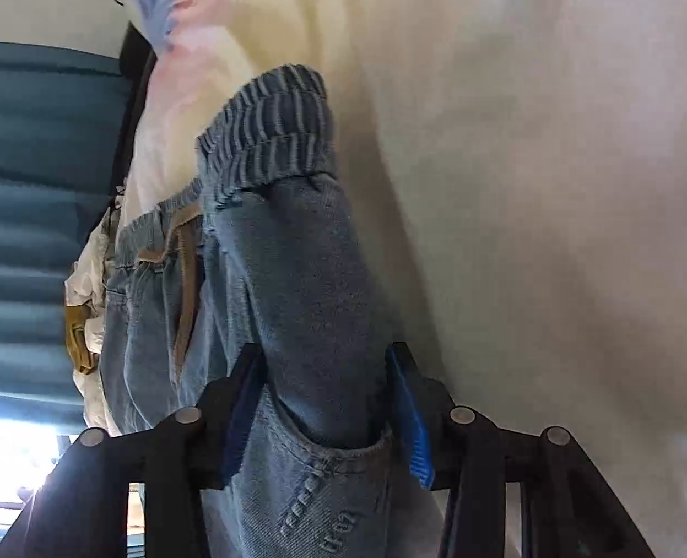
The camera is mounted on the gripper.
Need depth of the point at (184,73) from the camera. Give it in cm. Estimated at 30.5 centimeters.
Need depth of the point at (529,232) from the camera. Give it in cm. Estimated at 8.7 centimeters.
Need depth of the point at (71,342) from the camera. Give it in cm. Estimated at 81.4 centimeters.
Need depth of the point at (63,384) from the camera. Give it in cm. Estimated at 103.0 centimeters.
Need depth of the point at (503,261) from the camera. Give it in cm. Estimated at 9.4 centimeters.
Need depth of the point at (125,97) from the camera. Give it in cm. Estimated at 115.8 centimeters.
